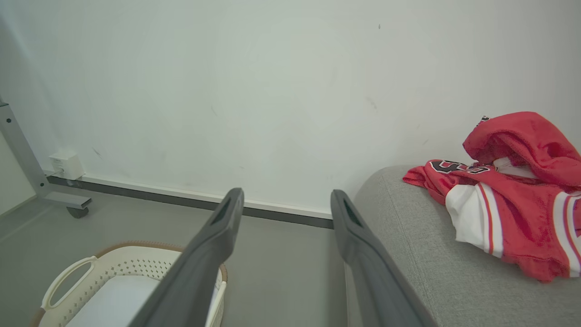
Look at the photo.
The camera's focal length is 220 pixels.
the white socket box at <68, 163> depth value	78 cm.
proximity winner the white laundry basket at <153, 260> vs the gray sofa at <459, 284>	The gray sofa.
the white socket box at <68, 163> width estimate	10 cm.
